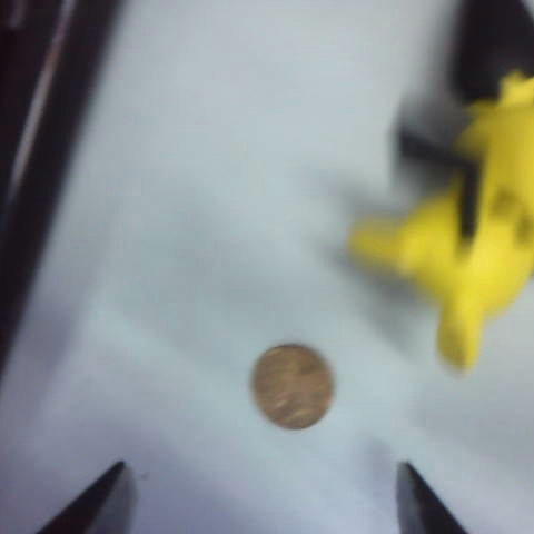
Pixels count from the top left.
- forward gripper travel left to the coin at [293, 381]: 1.0 in
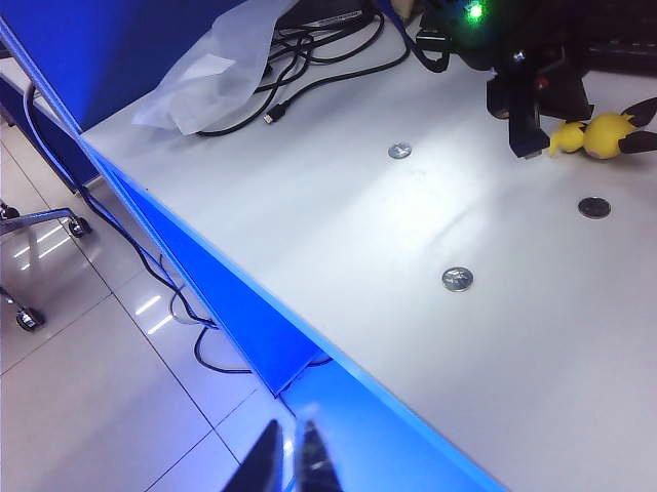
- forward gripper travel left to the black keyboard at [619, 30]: 13.9 in
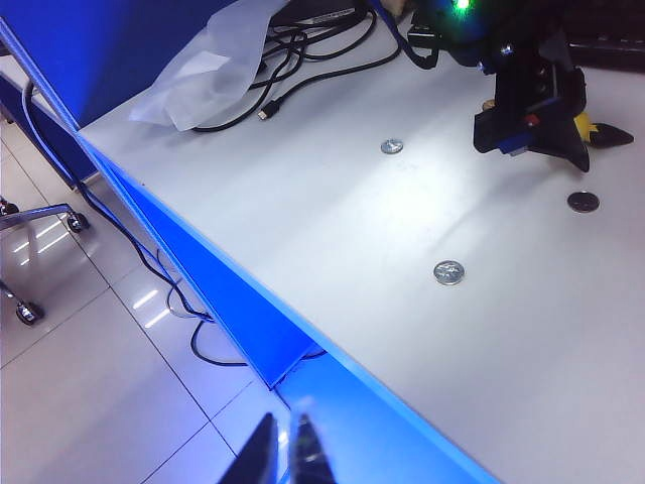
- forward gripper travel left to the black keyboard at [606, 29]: 13.9 in
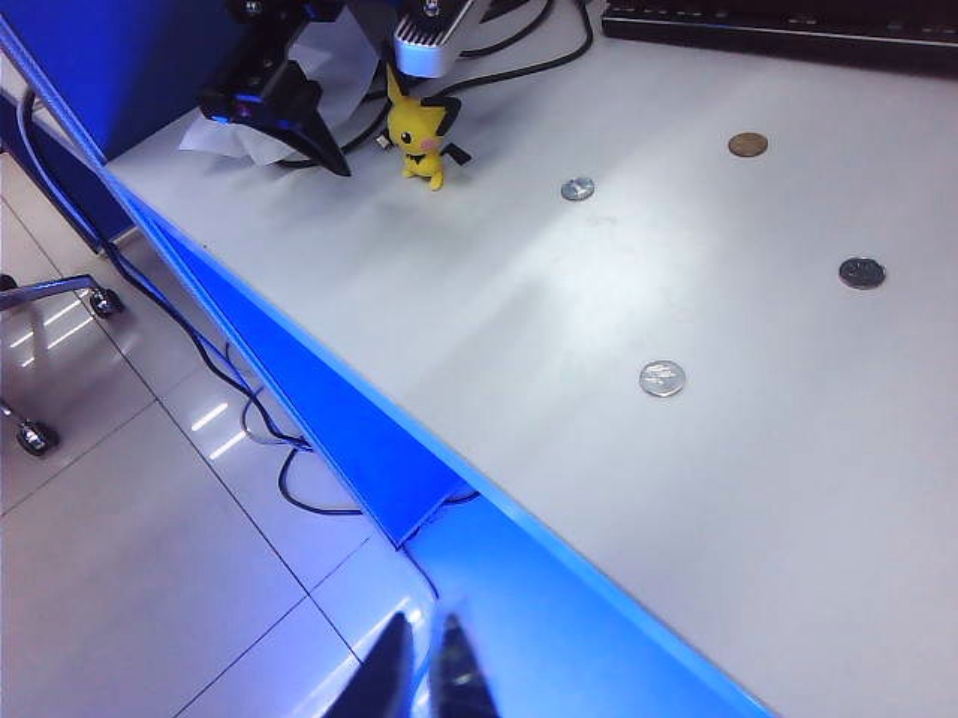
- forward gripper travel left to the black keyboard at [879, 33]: 14.0 in
